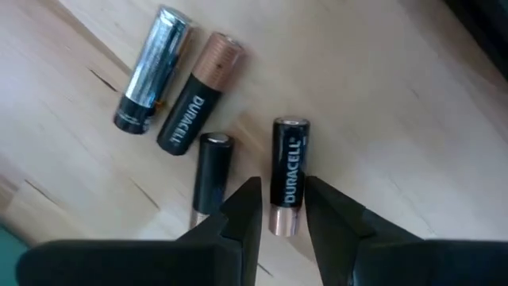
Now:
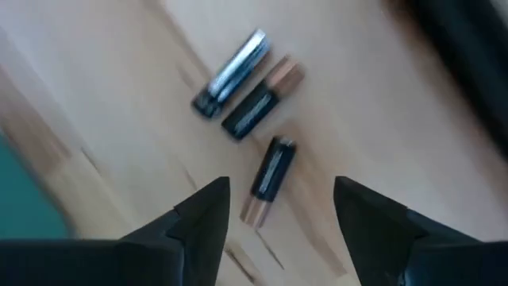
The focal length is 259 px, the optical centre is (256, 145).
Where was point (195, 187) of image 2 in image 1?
[157, 206]
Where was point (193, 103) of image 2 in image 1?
[114, 120]
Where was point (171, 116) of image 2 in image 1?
[104, 132]
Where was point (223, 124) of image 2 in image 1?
[158, 139]
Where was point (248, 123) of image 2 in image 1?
[187, 131]
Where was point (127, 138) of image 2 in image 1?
[67, 164]
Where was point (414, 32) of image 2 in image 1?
out of view
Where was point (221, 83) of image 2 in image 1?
[139, 87]
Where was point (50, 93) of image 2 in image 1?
out of view
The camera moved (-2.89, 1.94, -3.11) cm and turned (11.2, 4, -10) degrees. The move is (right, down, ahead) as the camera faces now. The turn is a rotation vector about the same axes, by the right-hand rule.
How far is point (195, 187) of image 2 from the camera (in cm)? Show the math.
Match in image 1: (157, 206)
Lens distortion: small
Without the rotation = (157, 206) rotated by (-11.2, -4, 10) degrees = (114, 243)
Parallax in x = 114 - 195 = -81 px
Pixels from centre = 114 - 256 = -142 px
Depth = (focal length * move right - pixels from centre * move ahead) / parallax = (259 * (-2.89) - (-142) * (-3.11)) / (-81) = (-748.51 - 441.62) / (-81) = -1190.13 / (-81) = 14.7 cm
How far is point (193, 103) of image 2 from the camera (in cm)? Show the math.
Match in image 1: (114, 120)
Lens distortion: small
Without the rotation = (114, 120) rotated by (-11.2, -4, 10) degrees = (93, 144)
Parallax in x = 93 - 193 = -100 px
Pixels from centre = 93 - 256 = -163 px
Depth = (focal length * move right - pixels from centre * move ahead) / parallax = (259 * (-2.89) - (-163) * (-3.11)) / (-100) = (-748.51 - 506.93) / (-100) = -1255.44 / (-100) = 12.6 cm
